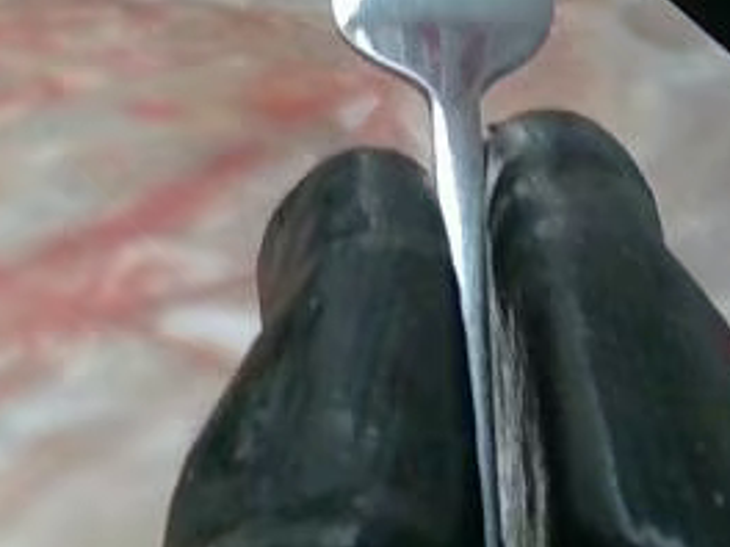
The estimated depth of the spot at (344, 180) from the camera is 92 mm.
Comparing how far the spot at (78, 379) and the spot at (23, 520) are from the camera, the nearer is the spot at (23, 520).
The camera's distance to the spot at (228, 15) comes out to 556 mm.
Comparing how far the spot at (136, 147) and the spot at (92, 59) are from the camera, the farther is the spot at (92, 59).
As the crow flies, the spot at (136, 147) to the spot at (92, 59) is 96 mm.
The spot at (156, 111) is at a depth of 461 mm.
